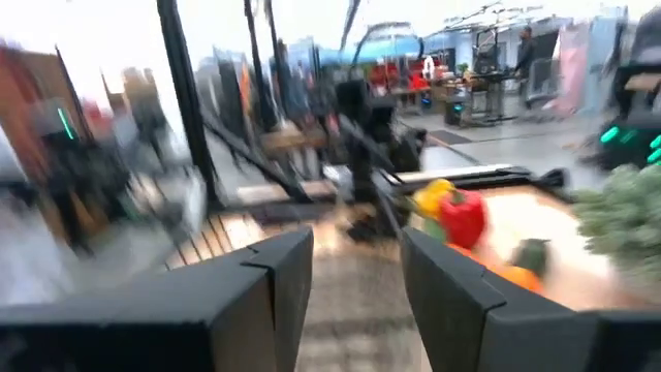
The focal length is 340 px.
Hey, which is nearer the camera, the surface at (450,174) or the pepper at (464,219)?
The pepper at (464,219) is nearer.
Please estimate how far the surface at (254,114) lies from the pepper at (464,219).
The distance is about 2.2 meters.
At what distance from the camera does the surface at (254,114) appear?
Depth: 2.4 meters.
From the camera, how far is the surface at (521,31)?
Maybe 4.6 meters.
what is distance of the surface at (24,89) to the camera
Roughly 2.4 meters from the viewpoint.
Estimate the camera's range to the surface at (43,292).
It's about 2.1 meters away.
